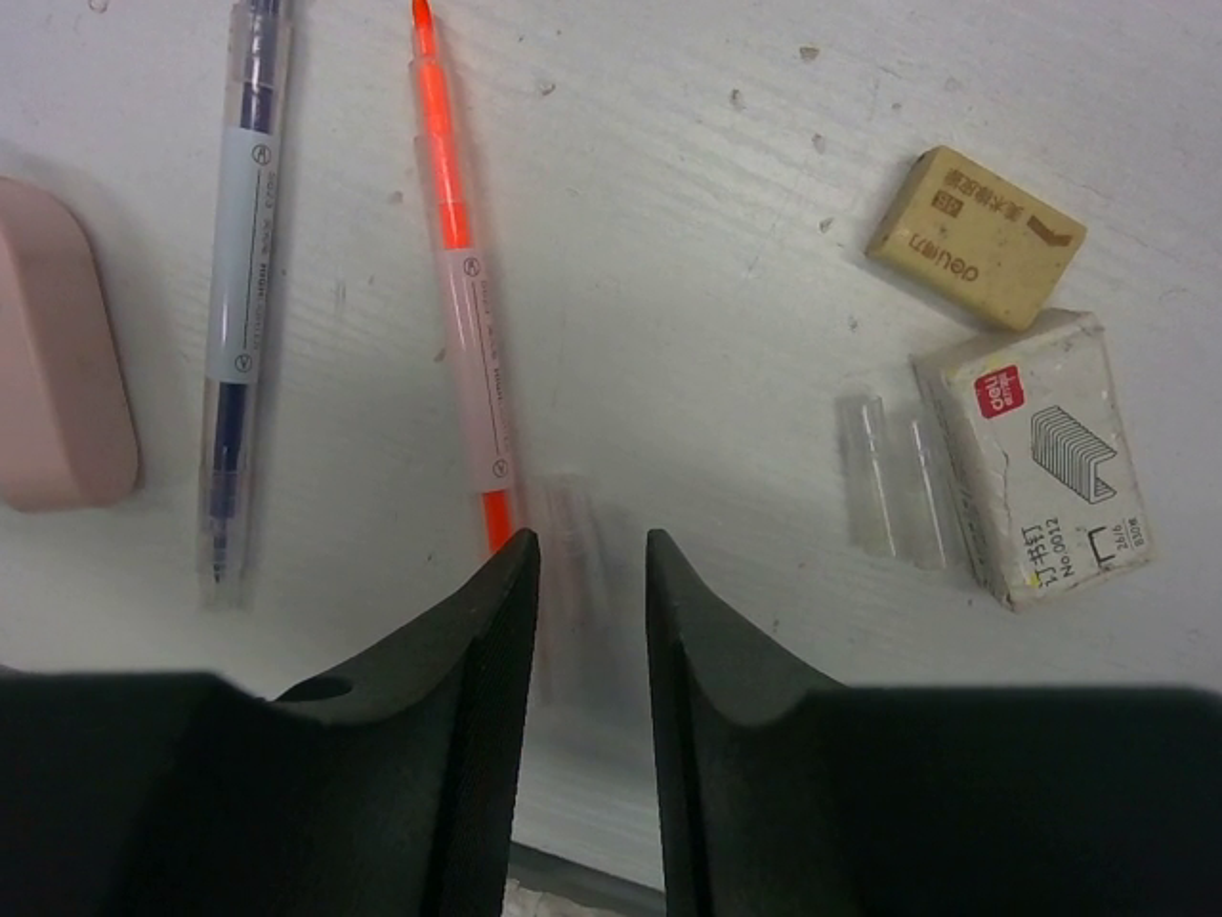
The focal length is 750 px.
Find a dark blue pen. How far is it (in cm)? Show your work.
Position in the image: (243, 287)
Endpoints: (211, 300), (266, 304)
Span in pixels = sqrt((266 - 211)**2 + (304 - 300)**2) = 55 px
Real span ~ 1.0 cm
Distance = focal length * real span / span in pixels = 750 * 1.0 / 55 = 13.6 cm
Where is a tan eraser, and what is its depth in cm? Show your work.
Position in the image: (978, 235)
Endpoints: (897, 195), (1057, 285)
Span in pixels = sqrt((1057 - 897)**2 + (285 - 195)**2) = 184 px
Real span ~ 3.4 cm
Distance = focal length * real span / span in pixels = 750 * 3.4 / 184 = 13.9 cm
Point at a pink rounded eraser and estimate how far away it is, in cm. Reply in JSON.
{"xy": [58, 346], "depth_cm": 13.7}
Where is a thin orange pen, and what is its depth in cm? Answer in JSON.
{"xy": [464, 304], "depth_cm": 14.6}
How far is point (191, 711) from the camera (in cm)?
3.6
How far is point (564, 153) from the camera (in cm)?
14.4
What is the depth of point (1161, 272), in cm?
14.8
